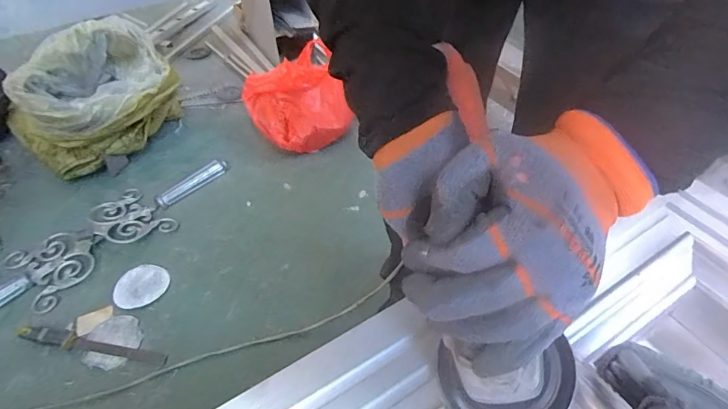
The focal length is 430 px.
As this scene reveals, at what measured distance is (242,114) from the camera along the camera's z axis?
1.546m

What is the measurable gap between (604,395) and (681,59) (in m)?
0.242

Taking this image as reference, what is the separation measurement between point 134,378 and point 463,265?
0.868 m

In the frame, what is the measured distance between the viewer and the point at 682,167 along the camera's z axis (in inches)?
10.13

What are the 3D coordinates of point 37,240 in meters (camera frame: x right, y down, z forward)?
(-0.836, 0.092, 1.132)

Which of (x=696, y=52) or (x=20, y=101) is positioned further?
(x=20, y=101)

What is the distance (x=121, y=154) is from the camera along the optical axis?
4.309 feet

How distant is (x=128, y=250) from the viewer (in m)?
1.094

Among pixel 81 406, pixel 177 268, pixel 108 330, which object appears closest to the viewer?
pixel 81 406

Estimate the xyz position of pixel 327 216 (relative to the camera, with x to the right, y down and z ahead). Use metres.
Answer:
(-0.095, 0.032, 1.146)

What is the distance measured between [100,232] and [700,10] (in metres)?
1.262

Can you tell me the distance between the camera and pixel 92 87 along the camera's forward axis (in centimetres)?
127.2

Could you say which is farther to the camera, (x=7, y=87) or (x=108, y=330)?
(x=7, y=87)

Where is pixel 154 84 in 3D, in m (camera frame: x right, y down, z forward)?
(-0.607, -0.348, 1.261)

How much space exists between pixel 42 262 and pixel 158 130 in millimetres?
539

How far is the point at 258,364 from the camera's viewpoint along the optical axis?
862 millimetres

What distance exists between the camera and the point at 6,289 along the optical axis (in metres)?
1.032

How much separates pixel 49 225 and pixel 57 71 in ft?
1.379

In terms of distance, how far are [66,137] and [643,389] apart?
1.359 metres

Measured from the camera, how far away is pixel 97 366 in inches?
34.98

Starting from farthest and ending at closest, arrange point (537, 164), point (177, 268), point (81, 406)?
point (177, 268) > point (81, 406) > point (537, 164)

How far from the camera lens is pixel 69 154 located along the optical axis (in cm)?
125.8

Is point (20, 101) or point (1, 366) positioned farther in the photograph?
point (20, 101)
